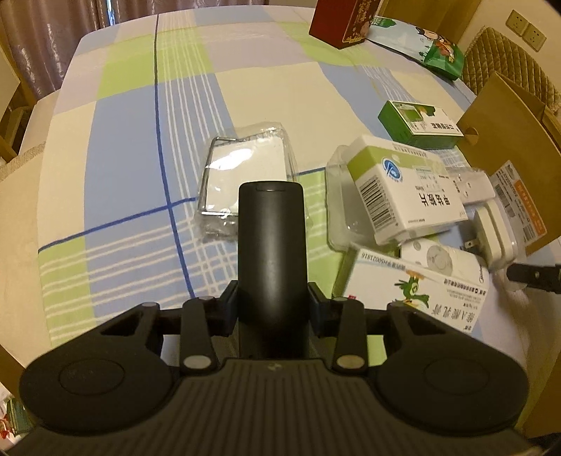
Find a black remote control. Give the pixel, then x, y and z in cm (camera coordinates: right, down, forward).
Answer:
(272, 246), at (-0.1, 1.1, 13.1)

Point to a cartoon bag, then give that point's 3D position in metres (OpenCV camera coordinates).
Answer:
(421, 42), at (0.302, -0.374, 0.379)

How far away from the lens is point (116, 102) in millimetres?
227

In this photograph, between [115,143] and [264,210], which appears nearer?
[264,210]

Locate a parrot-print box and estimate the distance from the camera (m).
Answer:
(417, 295), 0.151 m

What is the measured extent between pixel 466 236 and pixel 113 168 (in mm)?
350

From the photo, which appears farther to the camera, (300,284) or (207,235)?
(207,235)

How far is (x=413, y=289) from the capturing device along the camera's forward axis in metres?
0.150

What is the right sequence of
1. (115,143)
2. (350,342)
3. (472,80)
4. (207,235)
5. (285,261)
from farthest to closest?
(472,80), (115,143), (207,235), (285,261), (350,342)

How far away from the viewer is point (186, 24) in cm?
33.1

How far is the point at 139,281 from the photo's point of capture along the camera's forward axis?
15.8 cm

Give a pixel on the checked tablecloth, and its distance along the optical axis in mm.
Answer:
[133, 147], 204 mm

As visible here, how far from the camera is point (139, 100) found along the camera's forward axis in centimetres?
23.2

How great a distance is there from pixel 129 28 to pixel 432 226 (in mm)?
534

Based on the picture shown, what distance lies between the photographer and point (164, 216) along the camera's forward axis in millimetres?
182

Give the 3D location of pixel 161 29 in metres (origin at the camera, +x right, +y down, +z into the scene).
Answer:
(-0.189, -0.323, 0.316)

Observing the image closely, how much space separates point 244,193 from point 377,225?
0.083 m

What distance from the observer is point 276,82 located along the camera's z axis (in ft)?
0.907

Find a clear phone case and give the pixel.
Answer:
(245, 172)

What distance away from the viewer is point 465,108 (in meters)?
0.368

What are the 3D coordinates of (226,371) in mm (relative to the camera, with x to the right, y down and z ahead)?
(-12, 37, 57)

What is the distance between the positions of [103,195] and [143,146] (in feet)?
0.188
